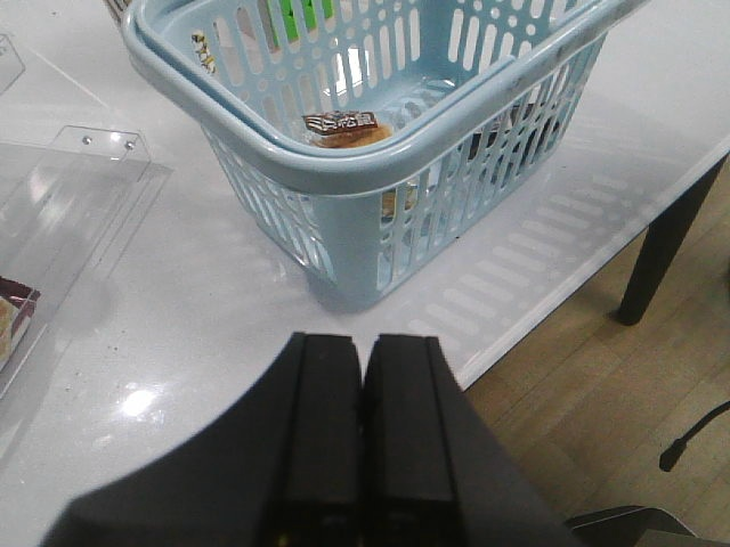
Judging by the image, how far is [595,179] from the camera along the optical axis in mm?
487

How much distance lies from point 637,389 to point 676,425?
0.095 meters

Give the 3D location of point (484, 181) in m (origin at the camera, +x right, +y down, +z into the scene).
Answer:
(0.089, -0.050, 0.421)

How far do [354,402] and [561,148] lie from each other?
1.553 feet

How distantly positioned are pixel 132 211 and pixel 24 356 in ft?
0.481

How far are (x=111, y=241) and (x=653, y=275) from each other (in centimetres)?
93.9

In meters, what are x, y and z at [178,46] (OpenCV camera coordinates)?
(-0.125, -0.135, 0.375)

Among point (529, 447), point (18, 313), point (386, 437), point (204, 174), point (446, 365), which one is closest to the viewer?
point (386, 437)

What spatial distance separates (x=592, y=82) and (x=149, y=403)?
49.6 cm

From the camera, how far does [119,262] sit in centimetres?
46.7

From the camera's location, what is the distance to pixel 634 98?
54.4 centimetres

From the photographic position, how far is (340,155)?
26.0cm

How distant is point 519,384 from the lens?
1.185m

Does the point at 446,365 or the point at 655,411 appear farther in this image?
the point at 655,411

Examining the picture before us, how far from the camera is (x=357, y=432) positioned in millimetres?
84

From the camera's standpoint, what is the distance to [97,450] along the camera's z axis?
374mm

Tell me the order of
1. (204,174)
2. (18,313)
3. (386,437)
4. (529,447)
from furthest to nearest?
(529,447), (204,174), (18,313), (386,437)

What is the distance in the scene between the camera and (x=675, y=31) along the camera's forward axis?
601mm

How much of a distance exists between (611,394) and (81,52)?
1111 mm

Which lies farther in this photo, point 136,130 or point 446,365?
point 136,130

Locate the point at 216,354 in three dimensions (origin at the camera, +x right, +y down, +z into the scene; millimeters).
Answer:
(-110, 78, 411)

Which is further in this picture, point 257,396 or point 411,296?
point 411,296

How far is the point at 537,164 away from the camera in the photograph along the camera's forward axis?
477mm
